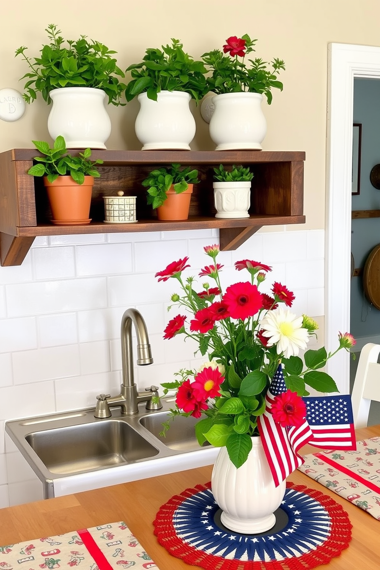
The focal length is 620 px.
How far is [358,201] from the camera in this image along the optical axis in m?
5.24

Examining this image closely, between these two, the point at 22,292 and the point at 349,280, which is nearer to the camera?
the point at 22,292

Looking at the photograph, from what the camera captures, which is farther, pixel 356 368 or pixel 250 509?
pixel 356 368

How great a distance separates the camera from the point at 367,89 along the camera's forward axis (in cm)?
508

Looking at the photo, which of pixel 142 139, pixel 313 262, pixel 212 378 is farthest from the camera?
pixel 313 262

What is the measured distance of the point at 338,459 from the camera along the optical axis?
1.47m

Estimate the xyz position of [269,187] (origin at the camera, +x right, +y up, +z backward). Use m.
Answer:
(0.26, 0.32, -2.03)

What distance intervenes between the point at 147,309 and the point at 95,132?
2.16 ft

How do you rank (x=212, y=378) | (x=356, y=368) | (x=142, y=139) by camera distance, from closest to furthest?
1. (x=212, y=378)
2. (x=142, y=139)
3. (x=356, y=368)

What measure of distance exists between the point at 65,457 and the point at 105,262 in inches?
24.8

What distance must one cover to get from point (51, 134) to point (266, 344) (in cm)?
97

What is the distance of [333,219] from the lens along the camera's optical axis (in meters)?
2.34

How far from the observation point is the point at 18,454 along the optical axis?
1940 mm

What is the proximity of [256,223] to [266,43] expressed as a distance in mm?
695

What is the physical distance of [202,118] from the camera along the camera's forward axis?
205cm

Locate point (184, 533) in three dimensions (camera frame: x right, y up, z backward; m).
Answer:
(-0.01, -0.47, -1.16)

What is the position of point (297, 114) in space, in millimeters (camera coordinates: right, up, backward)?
(391, 619, -2230)

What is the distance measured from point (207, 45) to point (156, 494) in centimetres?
145

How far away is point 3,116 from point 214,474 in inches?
47.4

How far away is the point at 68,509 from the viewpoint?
4.19ft

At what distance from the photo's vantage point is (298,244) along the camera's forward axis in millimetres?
2311

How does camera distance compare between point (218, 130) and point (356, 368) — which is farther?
point (356, 368)

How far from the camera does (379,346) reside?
1746 mm
